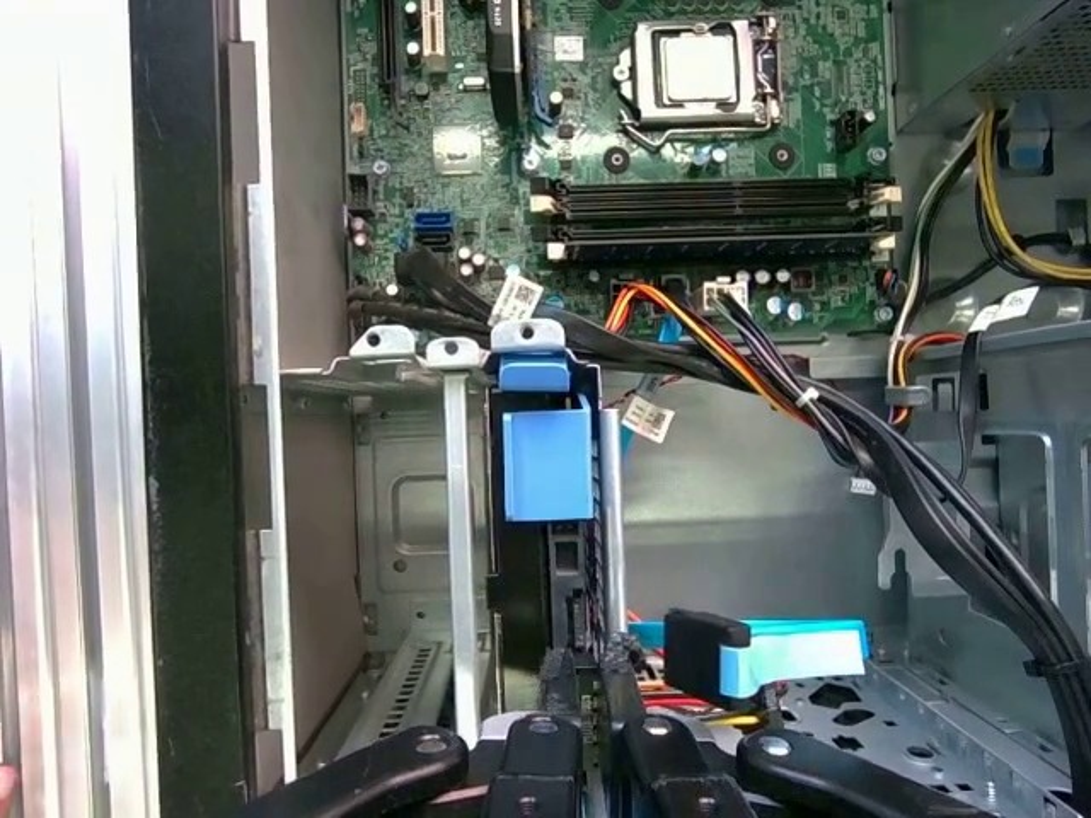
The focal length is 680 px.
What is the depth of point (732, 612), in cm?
31.8
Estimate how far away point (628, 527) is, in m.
0.317
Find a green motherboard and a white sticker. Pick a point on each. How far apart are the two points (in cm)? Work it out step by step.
Green motherboard: pixel (430, 149), depth ≈ 29.8 cm
White sticker: pixel (645, 418), depth ≈ 26.3 cm
Difference in the image plane ≈ 14.9 cm
Depth difference = 29.8 − 26.3 = 3.5 cm
Distance = √(difference in the image plane² + depth difference²) = √(14.9² + 3.5²) = 15.3 cm
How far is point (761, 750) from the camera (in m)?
0.105
